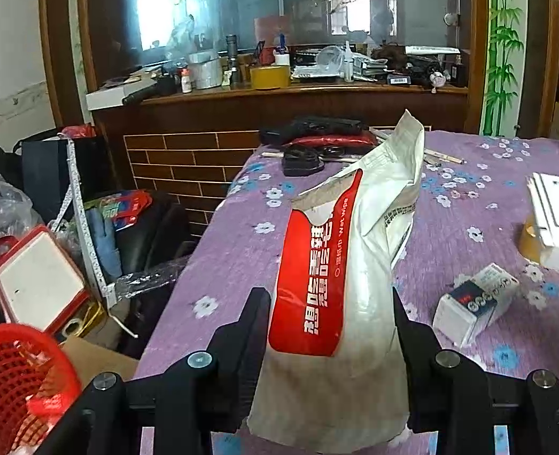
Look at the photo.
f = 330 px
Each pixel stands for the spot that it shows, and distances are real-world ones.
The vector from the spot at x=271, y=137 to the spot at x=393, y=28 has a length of 57.7 centimeters.
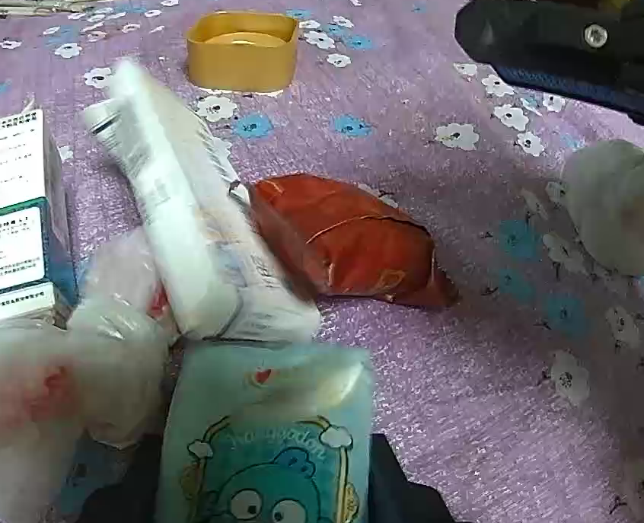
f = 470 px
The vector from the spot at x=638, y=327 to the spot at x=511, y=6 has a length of 14.6 centimeters.
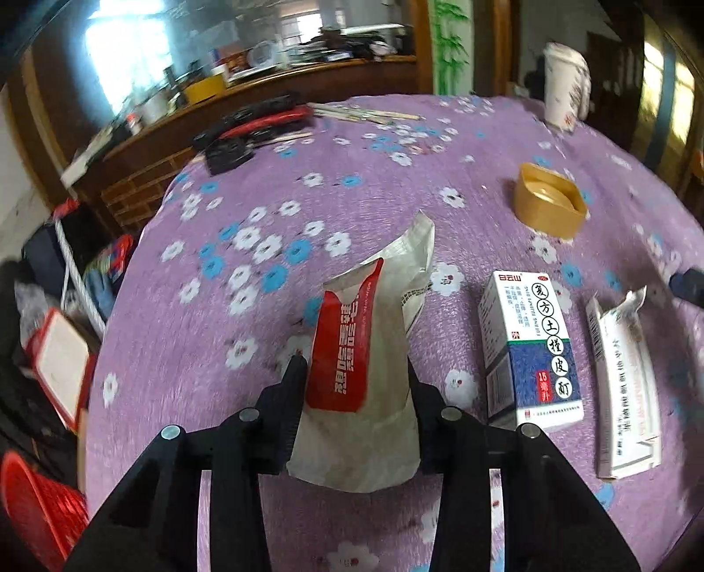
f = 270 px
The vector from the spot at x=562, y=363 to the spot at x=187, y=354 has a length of 20.7 centimeters.
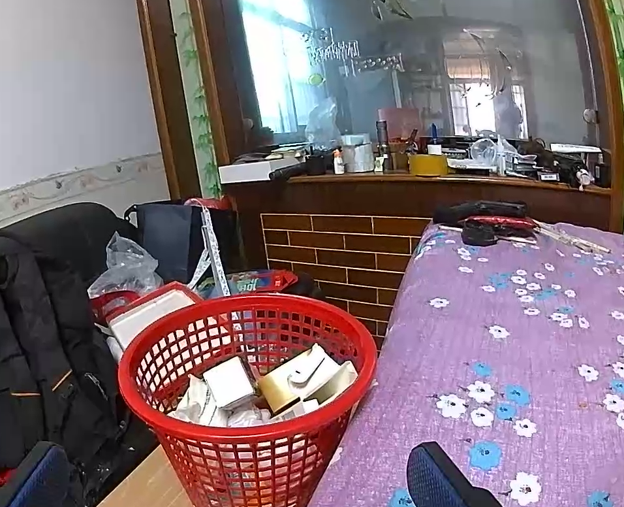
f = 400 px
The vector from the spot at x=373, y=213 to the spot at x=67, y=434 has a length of 94.1 centimeters.
